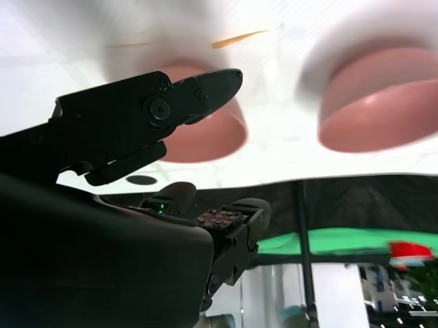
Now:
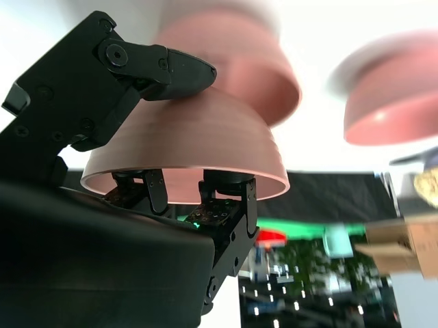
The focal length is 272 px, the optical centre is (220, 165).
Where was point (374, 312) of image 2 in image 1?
out of view
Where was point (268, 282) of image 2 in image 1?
[397, 314]
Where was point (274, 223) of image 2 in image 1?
[414, 236]
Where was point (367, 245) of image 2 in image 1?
out of view
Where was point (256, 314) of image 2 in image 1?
out of view
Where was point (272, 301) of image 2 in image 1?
out of view
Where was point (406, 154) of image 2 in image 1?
out of view
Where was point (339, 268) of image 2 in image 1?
out of view
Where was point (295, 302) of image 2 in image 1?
out of view
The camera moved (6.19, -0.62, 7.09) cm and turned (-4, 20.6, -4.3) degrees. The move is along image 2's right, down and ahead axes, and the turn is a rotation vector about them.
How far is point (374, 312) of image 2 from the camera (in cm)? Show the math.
In image 1: out of view, so can't triangulate
Estimated depth ≈ 466.3 cm
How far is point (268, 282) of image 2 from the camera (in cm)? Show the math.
In image 1: (397, 314)
Lens distortion: small
Corrected for the turn = (397, 314) rotated by (4, -20.6, 4.3) degrees = (268, 280)
Shift in y = 280 - 282 = -2 px, too small to triangulate
Estimated depth ≈ 533.8 cm
